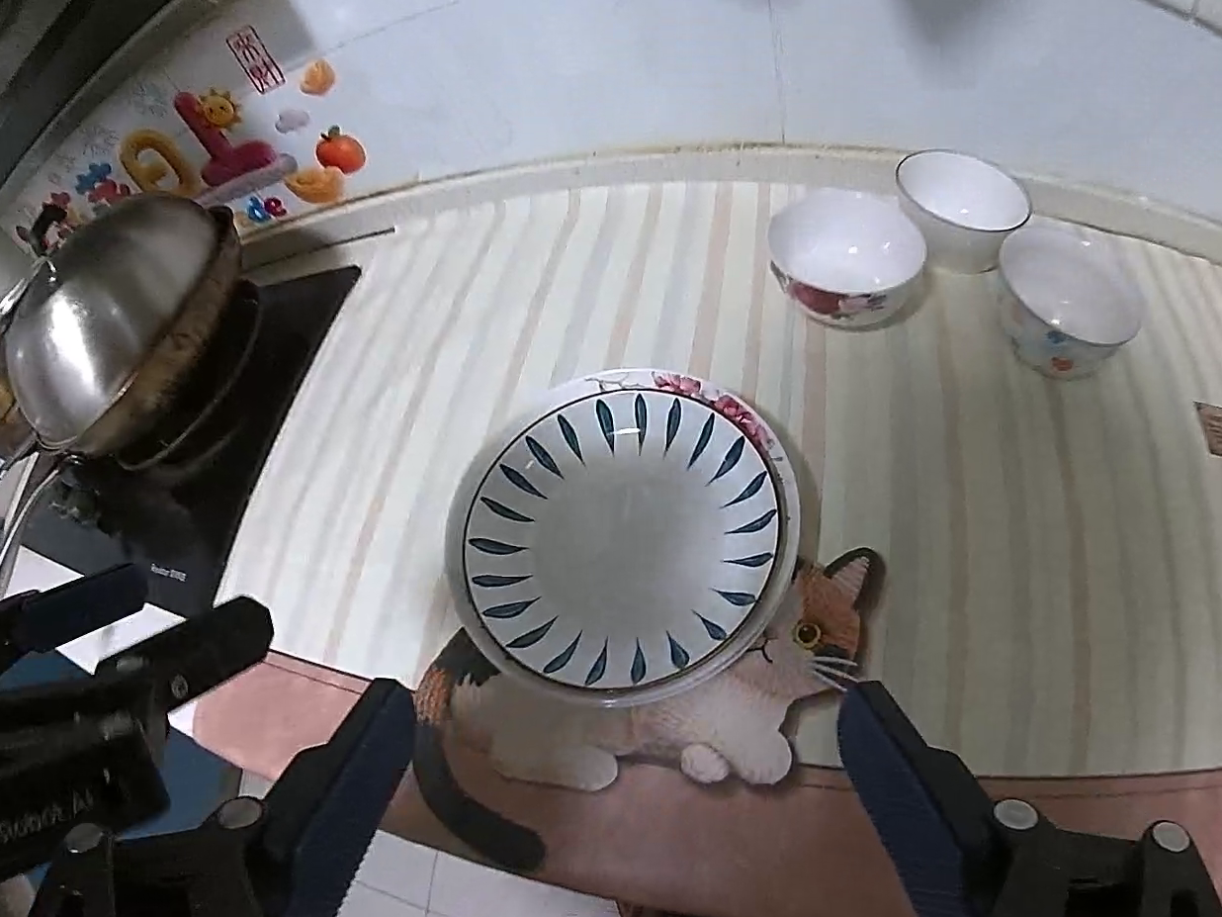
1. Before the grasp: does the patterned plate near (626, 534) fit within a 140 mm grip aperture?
No
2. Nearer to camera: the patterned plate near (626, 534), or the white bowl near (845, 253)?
The patterned plate
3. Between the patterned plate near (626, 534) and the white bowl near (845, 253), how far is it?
~29.4 cm
